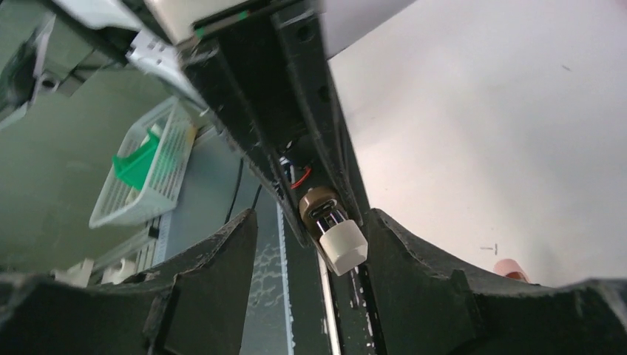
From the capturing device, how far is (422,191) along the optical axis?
43.5cm

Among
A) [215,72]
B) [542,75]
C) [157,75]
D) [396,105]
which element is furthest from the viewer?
[396,105]

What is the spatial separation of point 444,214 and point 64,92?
893 millimetres

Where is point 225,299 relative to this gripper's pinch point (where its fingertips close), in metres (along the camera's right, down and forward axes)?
(-0.025, 0.019, -0.055)

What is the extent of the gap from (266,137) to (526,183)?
329 mm

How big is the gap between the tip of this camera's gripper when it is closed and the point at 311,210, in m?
0.033

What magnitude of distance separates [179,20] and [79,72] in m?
0.776

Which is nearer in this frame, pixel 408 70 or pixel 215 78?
pixel 215 78

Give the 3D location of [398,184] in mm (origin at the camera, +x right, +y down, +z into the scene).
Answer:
(119, 10, 462)

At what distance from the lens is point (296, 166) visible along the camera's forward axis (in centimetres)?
18.2

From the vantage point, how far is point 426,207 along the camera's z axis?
420mm

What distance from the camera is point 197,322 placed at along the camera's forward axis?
0.072m

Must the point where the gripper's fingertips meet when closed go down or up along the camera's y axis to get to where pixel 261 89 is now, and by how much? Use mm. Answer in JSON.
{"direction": "up", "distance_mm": 63}

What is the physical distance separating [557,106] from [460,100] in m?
0.120

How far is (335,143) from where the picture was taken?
178mm

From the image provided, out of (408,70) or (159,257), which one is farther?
(159,257)

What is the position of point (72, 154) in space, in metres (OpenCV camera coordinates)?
(-1.082, -0.102, 1.398)

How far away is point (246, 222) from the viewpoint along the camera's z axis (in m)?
0.122

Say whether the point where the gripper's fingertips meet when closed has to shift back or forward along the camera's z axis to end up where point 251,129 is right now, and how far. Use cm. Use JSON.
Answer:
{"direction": "forward", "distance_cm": 1.9}

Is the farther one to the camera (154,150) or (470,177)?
(154,150)

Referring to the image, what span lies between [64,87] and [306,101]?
860 millimetres

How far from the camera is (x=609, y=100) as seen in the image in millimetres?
353

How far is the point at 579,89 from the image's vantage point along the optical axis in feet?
1.233

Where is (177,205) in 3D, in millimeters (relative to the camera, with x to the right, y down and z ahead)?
(-350, 71, 797)

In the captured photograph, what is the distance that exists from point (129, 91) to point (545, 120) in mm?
1505

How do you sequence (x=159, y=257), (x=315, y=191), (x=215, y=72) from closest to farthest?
1. (x=215, y=72)
2. (x=315, y=191)
3. (x=159, y=257)

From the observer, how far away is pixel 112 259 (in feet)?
2.802
